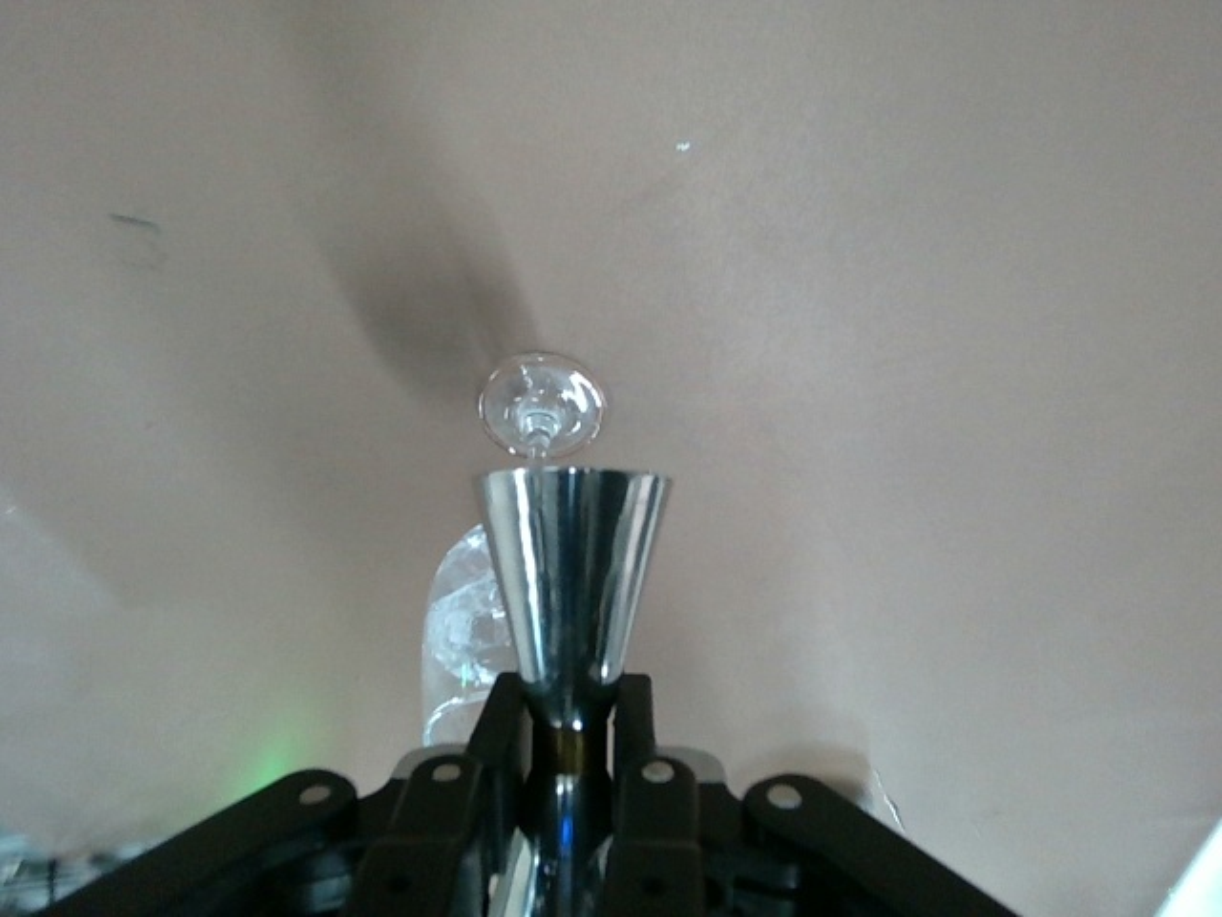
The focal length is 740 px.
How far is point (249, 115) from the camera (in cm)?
30.5
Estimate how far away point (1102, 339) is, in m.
0.385
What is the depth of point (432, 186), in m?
0.326
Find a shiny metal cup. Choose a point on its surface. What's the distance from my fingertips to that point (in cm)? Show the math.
Where the fingertips would meet: pixel (570, 746), depth: about 16.4 cm
Shiny metal cup: pixel (569, 530), depth: about 13.8 cm
Ahead = object depth - fingertip depth = 13.8 - 16.4 = -2.6 cm
Right of the fingertips: about 0.2 cm
Down from the fingertips: about -5.0 cm
Straight-line distance = sqrt(ahead^2 + right^2 + down^2) = sqrt((-2.6)^2 + 0.2^2 + (-5.0)^2) = 5.6 cm
